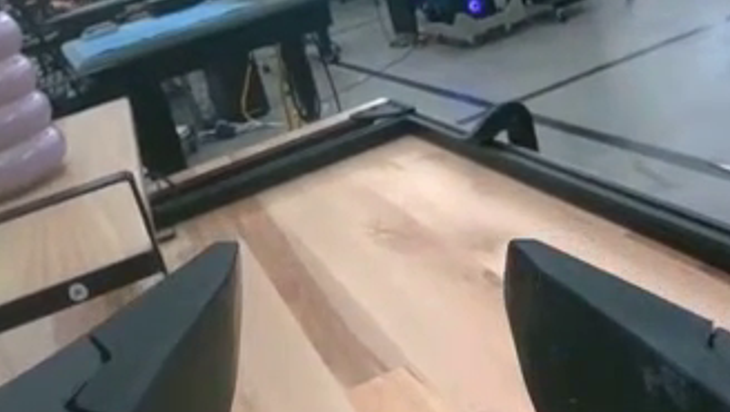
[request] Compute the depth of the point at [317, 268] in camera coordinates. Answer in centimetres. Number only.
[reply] 57.4
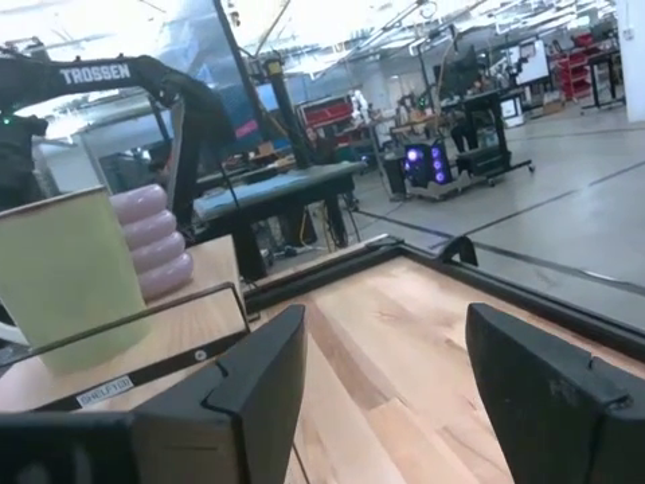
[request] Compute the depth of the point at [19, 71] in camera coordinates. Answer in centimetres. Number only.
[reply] 57.5
